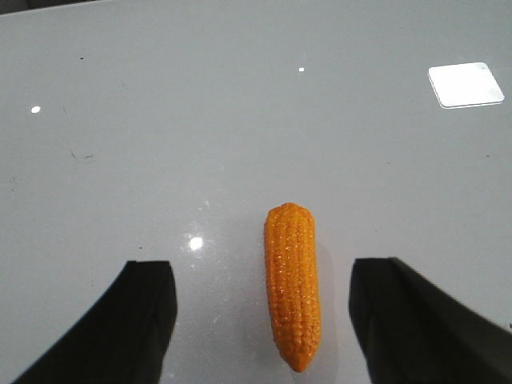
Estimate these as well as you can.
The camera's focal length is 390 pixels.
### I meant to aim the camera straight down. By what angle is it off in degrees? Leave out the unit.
37

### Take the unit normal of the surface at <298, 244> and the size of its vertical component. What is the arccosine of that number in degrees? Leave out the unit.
14

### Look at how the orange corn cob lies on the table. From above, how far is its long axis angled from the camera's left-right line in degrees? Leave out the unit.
88

